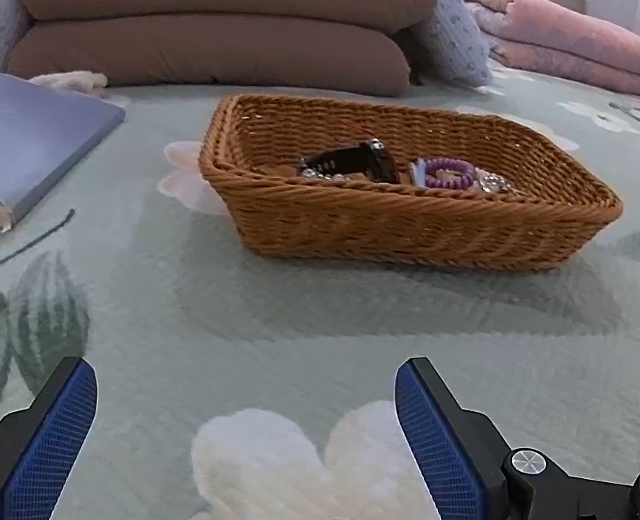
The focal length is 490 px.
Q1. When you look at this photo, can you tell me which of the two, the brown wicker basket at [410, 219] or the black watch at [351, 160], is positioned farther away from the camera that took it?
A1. the black watch

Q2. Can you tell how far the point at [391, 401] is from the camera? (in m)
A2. 0.219 m

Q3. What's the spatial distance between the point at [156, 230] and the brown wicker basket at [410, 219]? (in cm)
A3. 16.7 cm

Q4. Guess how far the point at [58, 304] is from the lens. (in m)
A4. 0.240 m

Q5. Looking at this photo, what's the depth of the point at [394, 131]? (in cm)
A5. 41.2 cm

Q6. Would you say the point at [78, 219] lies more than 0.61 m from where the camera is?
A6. no

